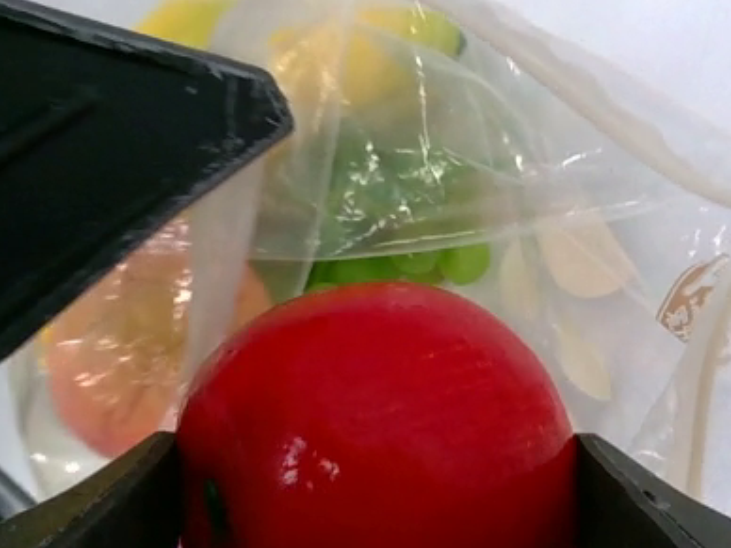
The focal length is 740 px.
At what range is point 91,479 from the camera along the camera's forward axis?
113 mm

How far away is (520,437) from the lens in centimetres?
11.3

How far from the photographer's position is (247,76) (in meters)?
0.141

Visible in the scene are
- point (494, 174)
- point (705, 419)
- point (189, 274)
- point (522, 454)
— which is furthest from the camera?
point (494, 174)

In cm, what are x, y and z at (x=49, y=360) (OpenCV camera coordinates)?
(-8.4, 2.3, 19.7)

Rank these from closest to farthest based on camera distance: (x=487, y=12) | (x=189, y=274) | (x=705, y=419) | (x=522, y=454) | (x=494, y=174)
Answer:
(x=522, y=454) < (x=189, y=274) < (x=705, y=419) < (x=494, y=174) < (x=487, y=12)

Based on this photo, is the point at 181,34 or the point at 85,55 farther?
the point at 181,34

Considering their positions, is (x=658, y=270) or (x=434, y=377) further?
(x=658, y=270)

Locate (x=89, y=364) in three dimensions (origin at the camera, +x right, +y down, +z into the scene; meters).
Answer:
(-0.073, 0.024, 0.196)

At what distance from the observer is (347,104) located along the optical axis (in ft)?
0.781

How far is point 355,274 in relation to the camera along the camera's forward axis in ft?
0.789

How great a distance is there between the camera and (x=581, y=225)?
264mm

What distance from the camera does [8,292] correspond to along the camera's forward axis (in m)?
0.121

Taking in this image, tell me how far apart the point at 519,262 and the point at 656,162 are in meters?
0.059

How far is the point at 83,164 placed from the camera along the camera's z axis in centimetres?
12.6

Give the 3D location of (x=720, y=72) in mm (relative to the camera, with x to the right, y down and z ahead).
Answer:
(124, -70, 259)

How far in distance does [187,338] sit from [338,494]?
100mm

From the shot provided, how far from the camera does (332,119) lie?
0.774 ft

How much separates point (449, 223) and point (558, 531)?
153 mm

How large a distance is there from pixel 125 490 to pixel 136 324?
9.4 cm

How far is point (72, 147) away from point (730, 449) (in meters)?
0.217

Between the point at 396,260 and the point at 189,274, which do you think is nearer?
the point at 189,274
